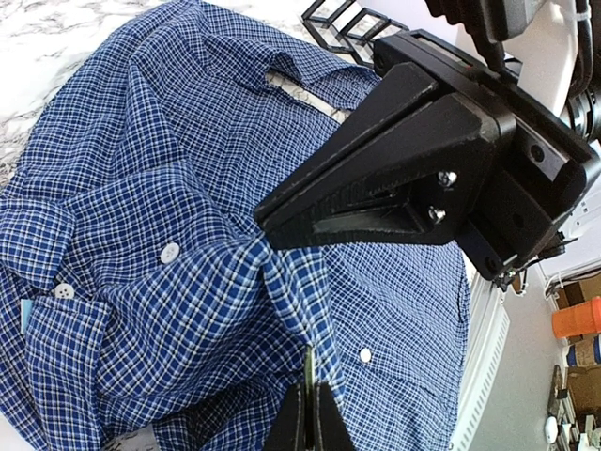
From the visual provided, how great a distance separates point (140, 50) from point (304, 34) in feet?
0.924

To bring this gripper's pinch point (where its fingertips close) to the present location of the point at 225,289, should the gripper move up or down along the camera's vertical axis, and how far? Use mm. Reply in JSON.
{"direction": "up", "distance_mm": 33}

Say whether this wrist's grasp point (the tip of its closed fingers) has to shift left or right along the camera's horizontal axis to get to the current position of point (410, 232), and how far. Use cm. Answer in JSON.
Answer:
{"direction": "right", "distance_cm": 3.9}

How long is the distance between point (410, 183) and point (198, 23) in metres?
0.291

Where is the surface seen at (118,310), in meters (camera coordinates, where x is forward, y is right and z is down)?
(0.128, -0.088, 0.037)

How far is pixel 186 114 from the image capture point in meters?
0.252

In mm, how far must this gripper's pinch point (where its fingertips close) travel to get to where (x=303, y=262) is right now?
48

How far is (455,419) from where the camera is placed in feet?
0.988

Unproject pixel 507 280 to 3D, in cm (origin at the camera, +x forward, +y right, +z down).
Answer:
(47.7, 35.3, 8.5)

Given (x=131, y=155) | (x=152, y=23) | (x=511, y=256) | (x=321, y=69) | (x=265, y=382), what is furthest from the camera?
(x=321, y=69)

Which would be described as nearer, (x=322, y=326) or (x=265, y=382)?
(x=322, y=326)

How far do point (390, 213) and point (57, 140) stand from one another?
0.233 m

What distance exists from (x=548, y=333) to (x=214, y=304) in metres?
0.814

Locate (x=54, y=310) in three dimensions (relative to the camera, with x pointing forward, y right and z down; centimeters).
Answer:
(12.1, -12.6, 3.9)

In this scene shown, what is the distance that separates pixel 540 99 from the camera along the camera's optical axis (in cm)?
8.4

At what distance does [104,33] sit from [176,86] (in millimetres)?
108

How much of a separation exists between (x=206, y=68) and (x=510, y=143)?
288 millimetres

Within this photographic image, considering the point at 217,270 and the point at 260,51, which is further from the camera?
the point at 260,51

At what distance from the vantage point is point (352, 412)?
233 mm

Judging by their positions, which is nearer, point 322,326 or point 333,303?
point 322,326

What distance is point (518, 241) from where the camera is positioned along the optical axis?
0.100 meters

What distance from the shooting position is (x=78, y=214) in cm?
16.1

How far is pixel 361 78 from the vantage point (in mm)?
435

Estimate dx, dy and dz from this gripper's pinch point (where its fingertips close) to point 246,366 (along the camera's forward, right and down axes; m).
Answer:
(0.047, -0.030, 0.011)

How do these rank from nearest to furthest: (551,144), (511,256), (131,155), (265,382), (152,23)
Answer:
(551,144) < (511,256) < (265,382) < (131,155) < (152,23)

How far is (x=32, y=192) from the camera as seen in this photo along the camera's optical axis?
155mm

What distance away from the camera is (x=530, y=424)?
0.420m
